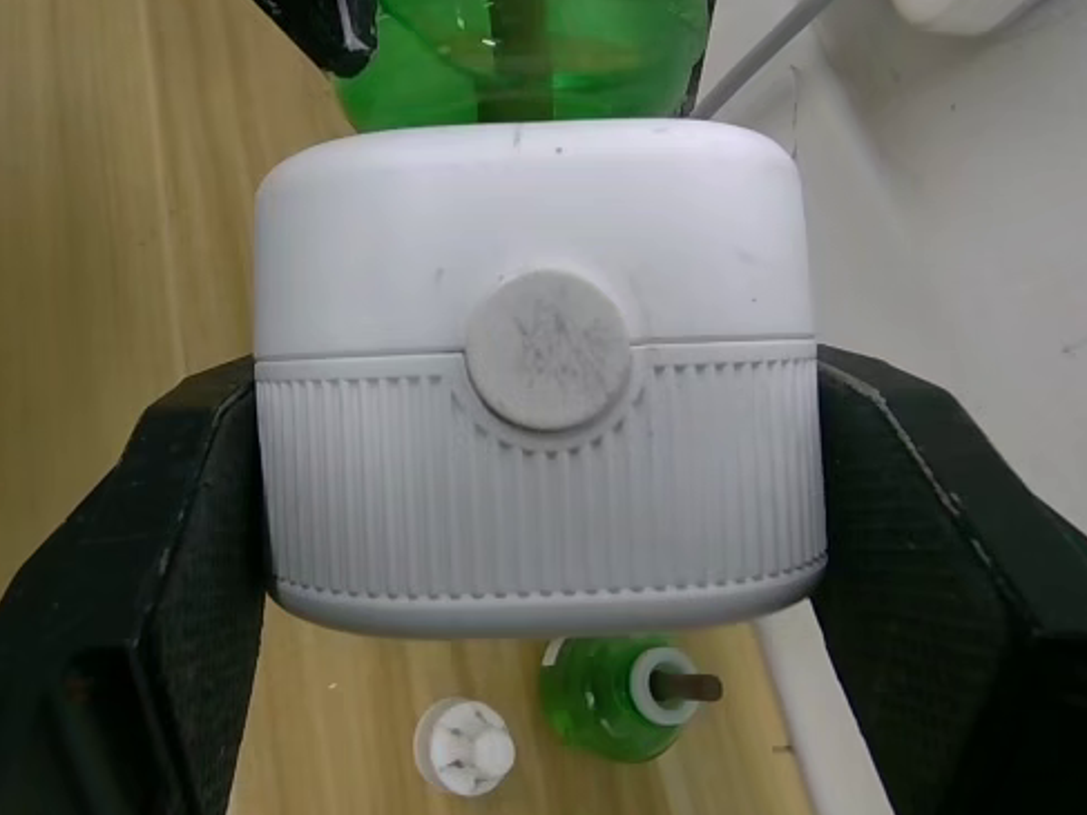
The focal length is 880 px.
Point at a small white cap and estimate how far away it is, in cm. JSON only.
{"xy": [463, 740], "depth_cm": 28.6}
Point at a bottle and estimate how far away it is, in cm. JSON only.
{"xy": [617, 704], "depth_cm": 26.8}
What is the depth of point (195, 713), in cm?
6.5
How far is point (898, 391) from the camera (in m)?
0.075
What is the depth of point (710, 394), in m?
0.073
